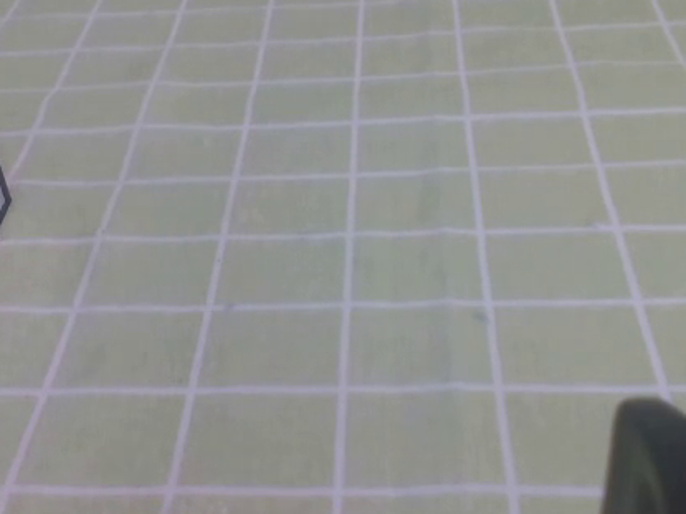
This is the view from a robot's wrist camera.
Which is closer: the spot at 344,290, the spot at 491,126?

the spot at 344,290

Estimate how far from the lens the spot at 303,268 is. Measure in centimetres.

37.3 cm

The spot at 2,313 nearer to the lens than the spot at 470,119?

yep

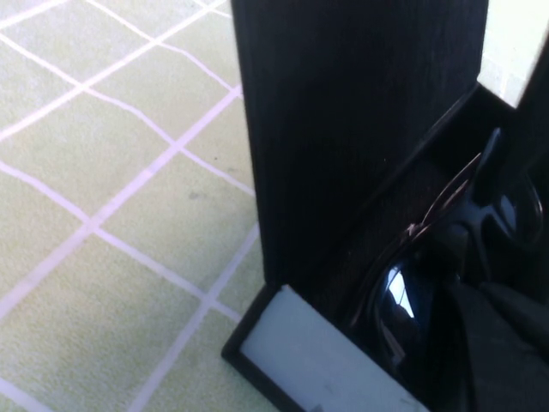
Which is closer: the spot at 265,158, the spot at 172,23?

the spot at 265,158

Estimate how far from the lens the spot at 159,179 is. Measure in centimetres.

16.5 cm

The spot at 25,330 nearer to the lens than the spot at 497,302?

nope

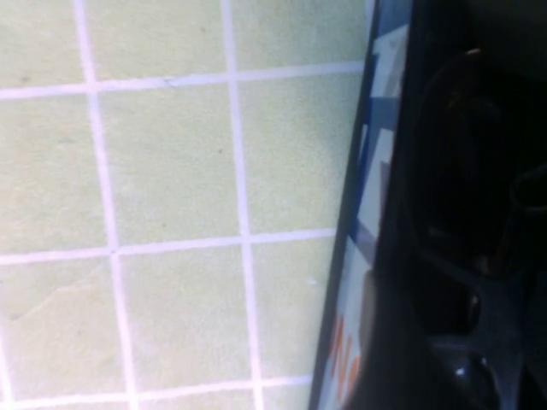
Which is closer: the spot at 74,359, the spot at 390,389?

the spot at 390,389

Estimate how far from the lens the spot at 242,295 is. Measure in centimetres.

16.2 cm

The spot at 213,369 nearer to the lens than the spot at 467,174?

nope

